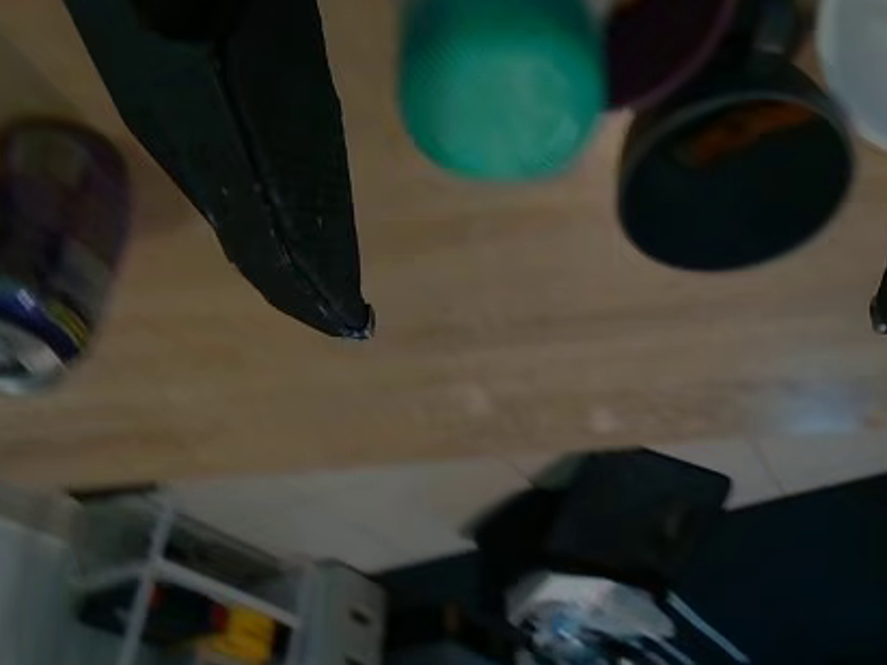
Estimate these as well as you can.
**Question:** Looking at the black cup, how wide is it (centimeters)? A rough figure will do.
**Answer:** 10 centimetres

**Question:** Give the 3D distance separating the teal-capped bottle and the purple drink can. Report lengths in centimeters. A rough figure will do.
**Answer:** 33 centimetres

